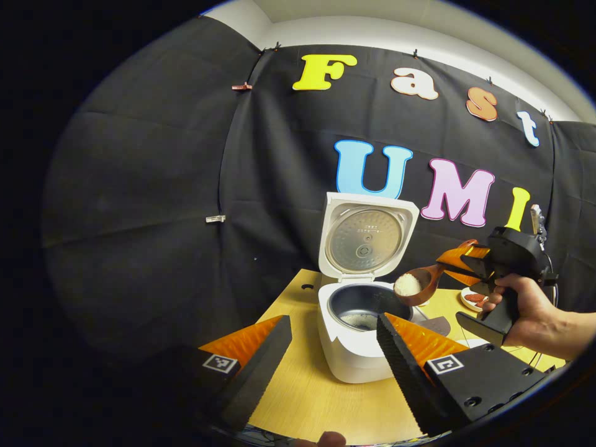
**Which is the closer of the two, the spot at (346, 202) or the spot at (302, 284)?**
The spot at (346, 202)

**How far is the spot at (455, 138) to the spot at (193, 248)? Roughly is fine.**
127 centimetres

**From the camera, how far is the spot at (193, 248)? Roughly is fine.**
76 centimetres

**I want to know how far the spot at (252, 217) is from the camera. Roughly is fine.**
90 centimetres

**Guess how far the spot at (254, 146) is from the lens. Roughly is fine.**
83 centimetres

**What depth does the camera see the spot at (493, 174) at? Roughly is fine.**
55 centimetres

**distance the spot at (346, 202) and the spot at (302, 284)
Roughly is fine.**
50 centimetres

